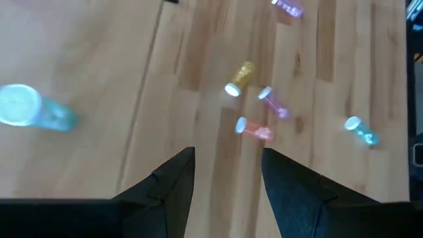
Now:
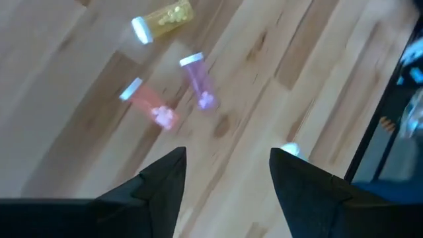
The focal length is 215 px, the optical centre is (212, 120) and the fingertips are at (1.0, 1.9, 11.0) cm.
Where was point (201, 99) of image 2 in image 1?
[280, 113]
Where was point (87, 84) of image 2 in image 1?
[215, 133]
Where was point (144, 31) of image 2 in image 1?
[235, 89]
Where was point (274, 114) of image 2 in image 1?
[329, 102]
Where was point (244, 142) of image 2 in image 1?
[318, 129]
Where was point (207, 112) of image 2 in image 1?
[286, 120]
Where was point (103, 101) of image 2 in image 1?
[227, 139]
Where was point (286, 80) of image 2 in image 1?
[326, 77]
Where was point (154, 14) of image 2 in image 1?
[234, 77]
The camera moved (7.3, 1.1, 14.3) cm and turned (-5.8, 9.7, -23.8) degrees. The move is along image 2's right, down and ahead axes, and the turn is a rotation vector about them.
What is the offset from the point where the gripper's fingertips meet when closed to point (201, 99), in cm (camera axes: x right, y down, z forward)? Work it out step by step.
Same point in image 1: (280, 113)
Lens distortion: small
With the camera's turn undone = (280, 113) rotated by (5.8, -9.7, 23.8) degrees = (244, 112)
Shift in x = 244 − 201 = 43 px
Pixels from centre = 244 − 212 = 32 px
Depth = (focal length × move right − pixels from centre × move ahead) / shift = (215 × 7.3 − 32 × 14.3) / 43 = (1569.5 − 457.6) / 43 = 1111.9 / 43 = 25.9 cm
Right of the camera = (x − centre x) × depth / focal length = (201 − 212) × 25.9 / 215 = -1.3 cm
Down from the camera = (y − centre y) × depth / focal length = (99 − 120) × 25.9 / 215 = -2.5 cm
From the fingertips = (right, down, depth) − fingertips = (-1.3, -2.5, 25.9) − (1.0, 1.9, 11.0) = (-2.3, -4.4, 14.9) cm
Would closing now pinch that exact spot? no
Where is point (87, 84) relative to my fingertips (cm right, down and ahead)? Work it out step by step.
Same point in image 1: (215, 133)
Lens distortion: small
With the camera's turn undone = (215, 133) rotated by (5.8, -9.7, 23.8) degrees = (178, 104)
Shift in x = 178 − 87 = 91 px
Pixels from centre = 178 − 212 = -34 px
Depth = (focal length × move right − pixels from centre × move ahead) / shift = (215 × 7.3 − (-34) × 14.3) / 91 = (1569.5 − (-486.2)) / 91 = 2055.7 / 91 = 22.6 cm
Right of the camera ≈ -13.3 cm
Down from the camera ≈ -3.8 cm
From the fingertips = (right, down, depth) − fingertips = (-13.3, -3.8, 22.6) − (1.0, 1.9, 11.0) = (-14.3, -5.7, 11.6) cm
Would closing now pinch that exact spot? no
